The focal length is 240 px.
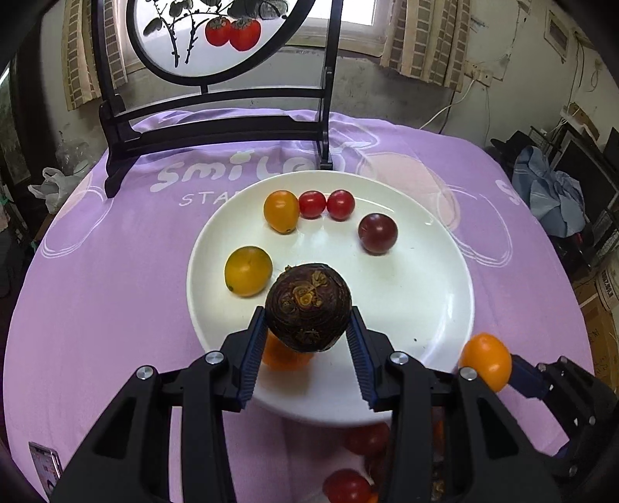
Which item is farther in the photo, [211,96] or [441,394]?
[211,96]

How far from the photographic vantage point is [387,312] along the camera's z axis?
0.20 m

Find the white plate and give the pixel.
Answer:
(437,309)

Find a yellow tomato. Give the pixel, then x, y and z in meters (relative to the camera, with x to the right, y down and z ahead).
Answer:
(247, 271), at (-0.044, 0.012, 0.176)

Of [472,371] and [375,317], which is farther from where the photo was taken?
[375,317]

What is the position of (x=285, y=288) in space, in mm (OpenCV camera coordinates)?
(-10, 16, 113)

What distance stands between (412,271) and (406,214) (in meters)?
0.07

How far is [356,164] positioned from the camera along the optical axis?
13.16 inches

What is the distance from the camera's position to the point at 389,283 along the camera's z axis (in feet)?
0.71

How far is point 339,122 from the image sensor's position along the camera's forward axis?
0.40m

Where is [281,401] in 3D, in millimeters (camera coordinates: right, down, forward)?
(-15, 93, 130)

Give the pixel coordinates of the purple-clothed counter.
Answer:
(108, 271)

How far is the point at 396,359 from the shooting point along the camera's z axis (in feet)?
0.24

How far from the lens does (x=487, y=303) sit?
20.9 cm

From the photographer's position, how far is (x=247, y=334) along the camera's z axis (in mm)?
96

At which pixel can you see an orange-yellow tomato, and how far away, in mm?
(281, 211), 225 mm

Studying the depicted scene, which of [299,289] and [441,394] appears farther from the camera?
[299,289]

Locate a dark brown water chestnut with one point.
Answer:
(308, 307)

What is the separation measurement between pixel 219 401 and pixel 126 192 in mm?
358

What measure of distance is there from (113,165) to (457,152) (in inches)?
25.38

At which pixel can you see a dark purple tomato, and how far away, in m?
(377, 234), 0.215 m

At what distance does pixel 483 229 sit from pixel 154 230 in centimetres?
43.0

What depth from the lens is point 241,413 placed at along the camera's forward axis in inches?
5.66
